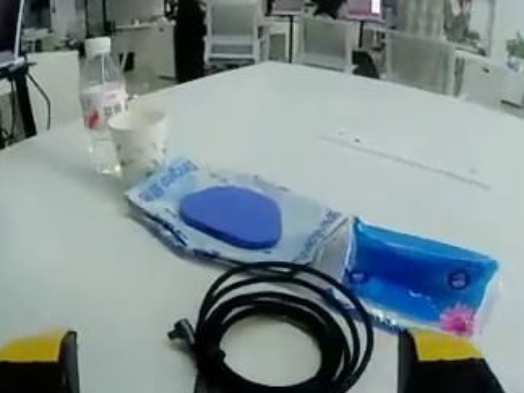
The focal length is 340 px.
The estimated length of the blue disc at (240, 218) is 4.2 in.
